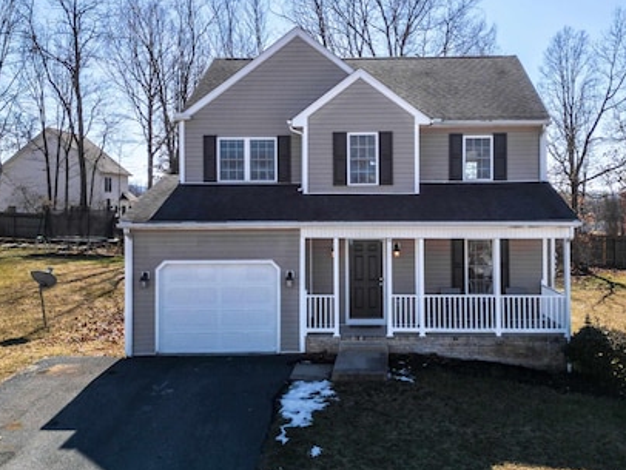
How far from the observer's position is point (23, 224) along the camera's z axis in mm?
34981

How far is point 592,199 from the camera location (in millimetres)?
33995

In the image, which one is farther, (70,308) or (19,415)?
(70,308)

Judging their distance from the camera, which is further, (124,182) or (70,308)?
(124,182)

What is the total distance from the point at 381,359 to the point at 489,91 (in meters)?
8.11

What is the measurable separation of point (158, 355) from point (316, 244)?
445cm

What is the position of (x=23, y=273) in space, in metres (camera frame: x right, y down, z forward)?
(-11.49, 1.49, 22.76)

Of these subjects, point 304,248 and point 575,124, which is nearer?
point 304,248

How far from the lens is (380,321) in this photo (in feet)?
43.6

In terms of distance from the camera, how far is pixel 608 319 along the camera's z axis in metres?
16.9

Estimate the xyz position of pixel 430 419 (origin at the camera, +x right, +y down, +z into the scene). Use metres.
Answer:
(1.94, 3.00, 8.78)

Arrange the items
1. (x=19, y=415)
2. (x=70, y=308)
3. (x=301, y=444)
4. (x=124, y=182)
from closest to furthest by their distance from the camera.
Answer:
(x=301, y=444) → (x=19, y=415) → (x=70, y=308) → (x=124, y=182)

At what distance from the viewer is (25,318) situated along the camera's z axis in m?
16.4

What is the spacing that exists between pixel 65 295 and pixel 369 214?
1240 centimetres

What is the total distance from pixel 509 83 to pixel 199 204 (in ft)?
30.1

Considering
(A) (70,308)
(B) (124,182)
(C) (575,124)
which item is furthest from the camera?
(B) (124,182)

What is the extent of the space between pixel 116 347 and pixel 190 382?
3.86 meters

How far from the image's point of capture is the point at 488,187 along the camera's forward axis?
1339 centimetres

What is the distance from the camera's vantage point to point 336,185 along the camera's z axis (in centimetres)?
1325

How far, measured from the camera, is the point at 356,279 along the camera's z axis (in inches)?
529

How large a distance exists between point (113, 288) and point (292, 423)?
1422 cm

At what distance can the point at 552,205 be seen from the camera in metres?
12.2

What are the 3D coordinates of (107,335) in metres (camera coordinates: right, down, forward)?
(-5.44, 2.65, 15.06)
